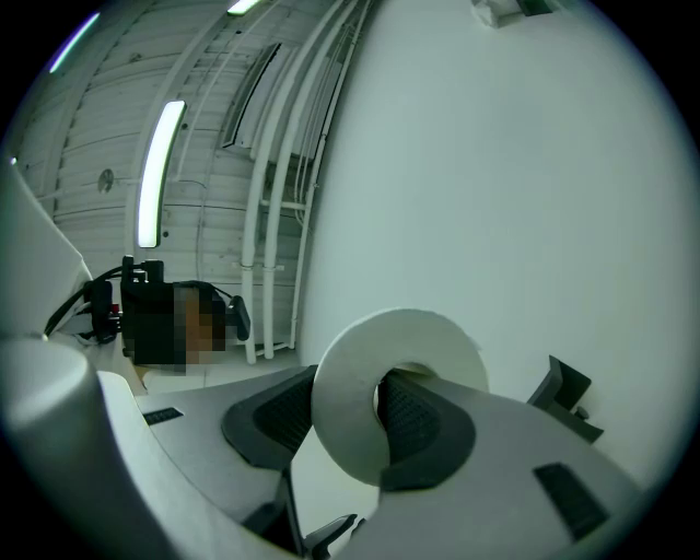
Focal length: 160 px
Camera distance of the roll at (348, 421)?
A: 3.0 inches
B: 1.5 inches
A
So how far away from us is the spot at (445, 348) in this picture?
A: 5.2 inches
B: 3.3 inches
B
What is the distance between the spot at (377, 352) and the roll at (348, 421), measured point to point?
A: 0.9 inches
B: 0.6 inches
C: 1.2 inches
D: 1.8 inches
D
Can you tell how far the spot at (253, 386) is from the camera?
A: 13.7 inches
B: 7.7 inches
C: 4.3 inches
D: 2.4 inches
D
Checking: how far is the spot at (377, 352) from my camera right now?
A: 1.8 inches
B: 1.0 inches
C: 3.3 inches
D: 0.5 inches
C
What's the range from the camera to the spot at (289, 409)?
A: 1.2 inches
B: 2.6 inches
B
Estimate depth: the spot at (338, 406).
A: 3.1 inches
B: 5.1 inches
A
Taking 1.6 inches as the threshold, is the spot at (325, 365) beyond it from the camera?
A: No
B: Yes
B
